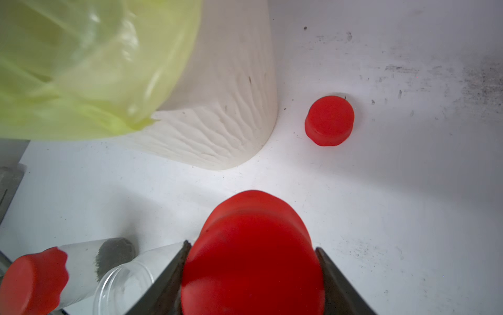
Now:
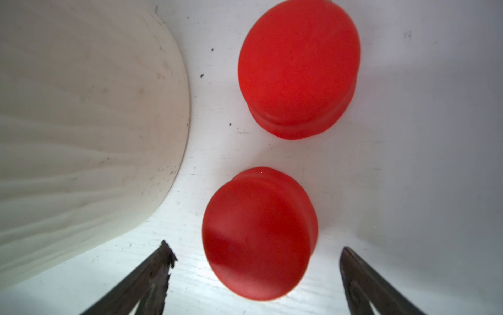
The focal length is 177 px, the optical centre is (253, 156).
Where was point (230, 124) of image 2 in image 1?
[294, 132]
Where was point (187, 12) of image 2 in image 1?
[284, 80]
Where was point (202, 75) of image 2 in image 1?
[284, 109]
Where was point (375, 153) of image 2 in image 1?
[353, 159]
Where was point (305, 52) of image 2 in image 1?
[335, 114]
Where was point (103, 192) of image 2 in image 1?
[252, 138]
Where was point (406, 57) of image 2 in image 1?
[371, 127]
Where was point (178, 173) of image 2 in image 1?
[261, 148]
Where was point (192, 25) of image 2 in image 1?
[285, 86]
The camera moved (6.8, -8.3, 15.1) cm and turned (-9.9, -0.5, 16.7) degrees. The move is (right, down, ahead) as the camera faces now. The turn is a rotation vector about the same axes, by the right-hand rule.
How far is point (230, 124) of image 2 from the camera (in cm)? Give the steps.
Match in image 1: (294, 132)
Lens distortion: small
With the camera's turn undone = (294, 132) rotated by (9.9, 0.5, -16.7) degrees = (284, 88)
Shift in x = 284 - 230 = 54 px
Pixels from centre = 284 - 253 = 31 px
Depth = (focal length × move right - pixels from centre × move ahead) / shift = (177 × 6.8 - 31 × 15.1) / 54 = (1203.6 - 468.1) / 54 = 735.5 / 54 = 13.6 cm
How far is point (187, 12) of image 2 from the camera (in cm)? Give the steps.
Match in image 1: (284, 80)
Lens distortion: small, but non-square pixels can throw off triangulation
Estimated depth ≈ 14.9 cm
